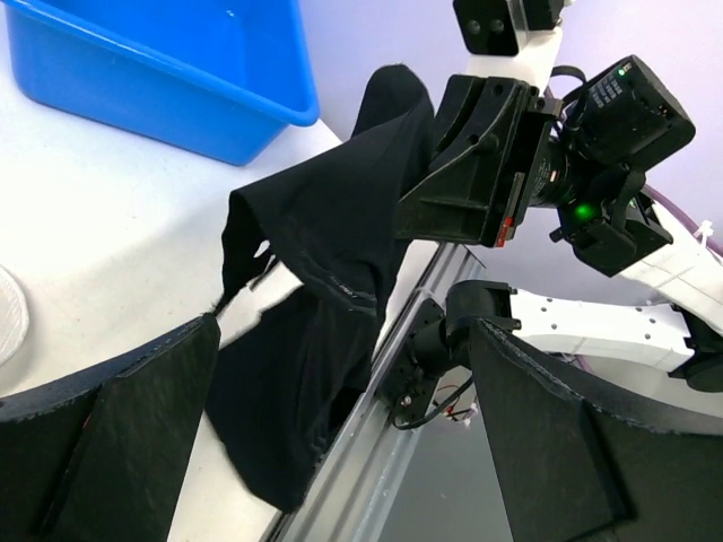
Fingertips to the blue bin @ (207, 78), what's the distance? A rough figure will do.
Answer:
36 centimetres
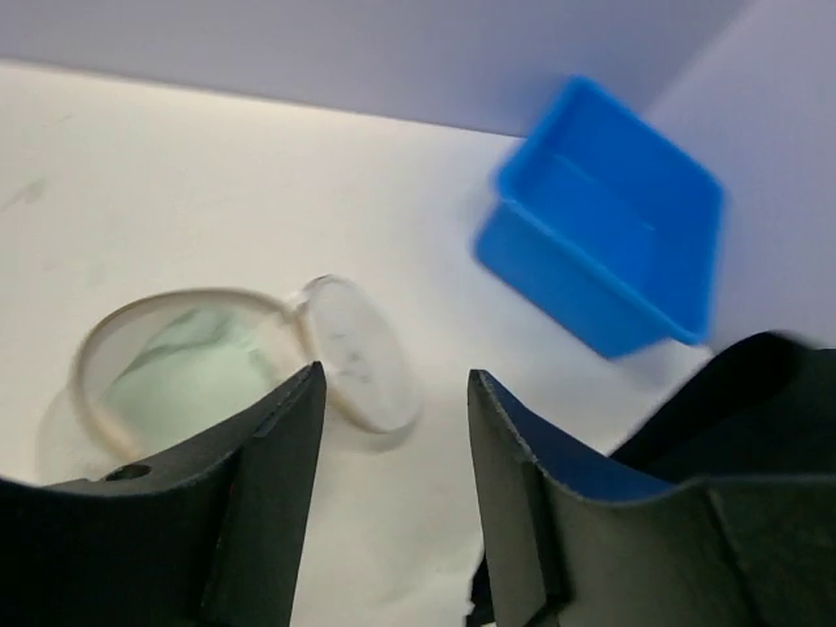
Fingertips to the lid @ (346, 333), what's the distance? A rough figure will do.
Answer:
36 centimetres
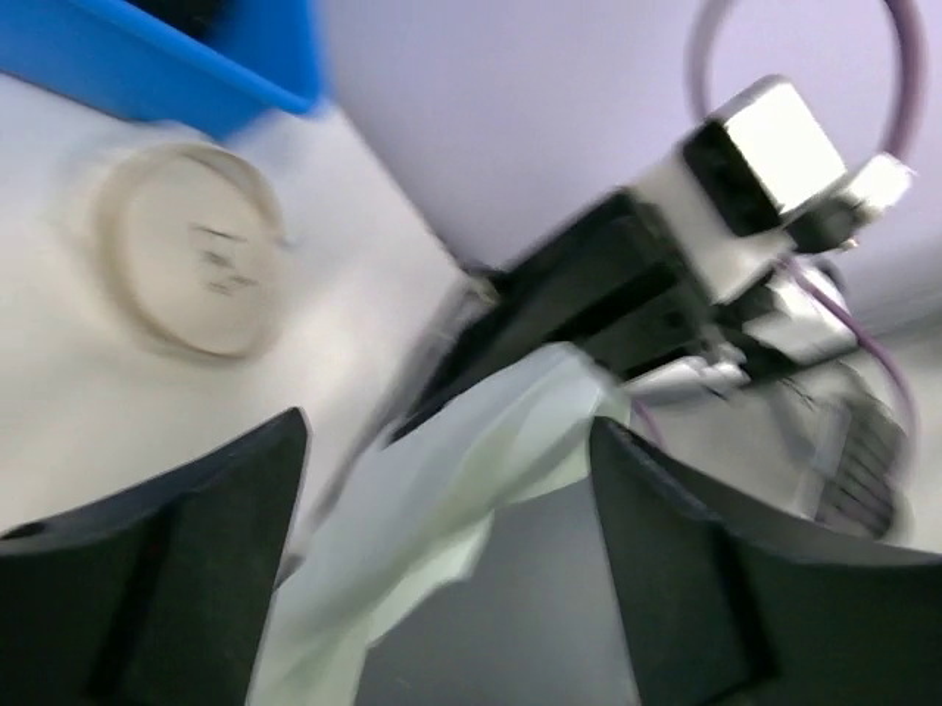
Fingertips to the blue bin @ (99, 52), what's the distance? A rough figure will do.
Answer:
41 centimetres
